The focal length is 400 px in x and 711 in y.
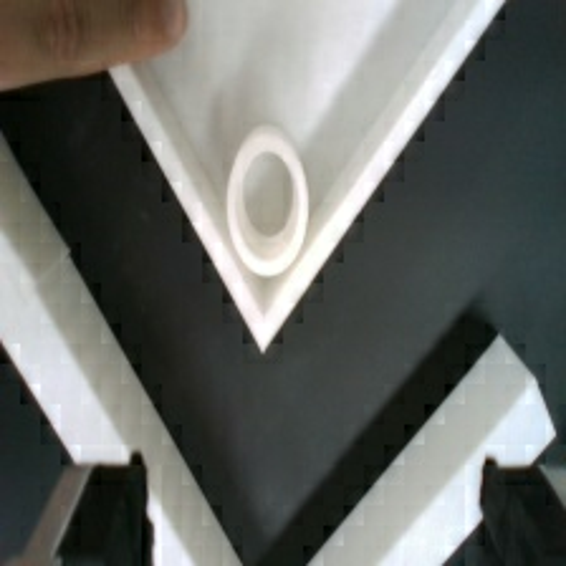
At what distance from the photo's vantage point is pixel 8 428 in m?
0.20

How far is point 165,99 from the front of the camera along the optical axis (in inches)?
6.79

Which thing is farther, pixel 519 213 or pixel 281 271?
pixel 519 213

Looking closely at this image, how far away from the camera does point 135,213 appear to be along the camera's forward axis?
184mm

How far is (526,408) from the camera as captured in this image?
0.18m

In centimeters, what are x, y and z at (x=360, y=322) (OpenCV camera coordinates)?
(3.6, 1.2, 19.8)

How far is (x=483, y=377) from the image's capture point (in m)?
0.20

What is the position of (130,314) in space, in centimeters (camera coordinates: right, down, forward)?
(-7.5, 1.0, 19.2)

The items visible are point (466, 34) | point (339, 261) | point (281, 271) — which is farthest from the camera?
point (339, 261)

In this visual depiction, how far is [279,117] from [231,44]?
27 mm

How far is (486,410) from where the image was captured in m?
0.19

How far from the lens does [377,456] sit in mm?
211

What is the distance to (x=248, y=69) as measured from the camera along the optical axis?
17.4 centimetres

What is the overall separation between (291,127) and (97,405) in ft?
0.35

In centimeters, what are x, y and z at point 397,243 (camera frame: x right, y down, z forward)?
(5.3, -0.9, 19.2)

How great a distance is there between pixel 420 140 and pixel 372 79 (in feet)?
0.09

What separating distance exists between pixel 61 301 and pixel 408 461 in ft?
0.56

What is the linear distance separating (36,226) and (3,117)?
0.03 m

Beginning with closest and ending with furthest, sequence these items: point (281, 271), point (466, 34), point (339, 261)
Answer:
1. point (466, 34)
2. point (281, 271)
3. point (339, 261)

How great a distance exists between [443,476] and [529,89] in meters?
0.11

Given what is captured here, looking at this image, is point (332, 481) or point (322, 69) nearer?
point (322, 69)

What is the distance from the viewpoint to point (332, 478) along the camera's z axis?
0.696 feet
